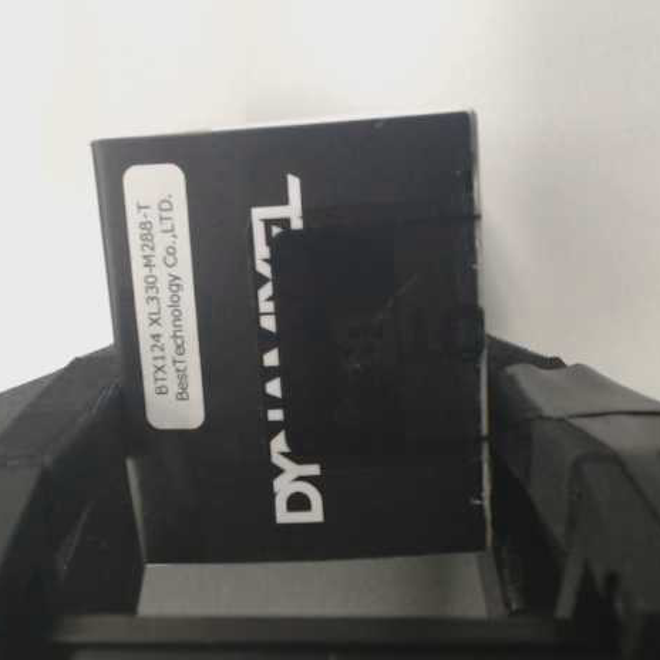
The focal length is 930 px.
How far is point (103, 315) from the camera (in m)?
0.187
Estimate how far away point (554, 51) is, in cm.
16.9
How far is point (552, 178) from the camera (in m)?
0.174
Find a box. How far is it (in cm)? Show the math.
Position in the image: (290, 265)
Endpoints: (282, 127), (315, 558)
Apparent size = sqrt((315 - 282)**2 + (558 - 127)**2) = 432 px
Real size ~ 5.8 cm
Depth = focal length * real size / apparent size = 930 * 5.8 / 432 = 12.5 cm
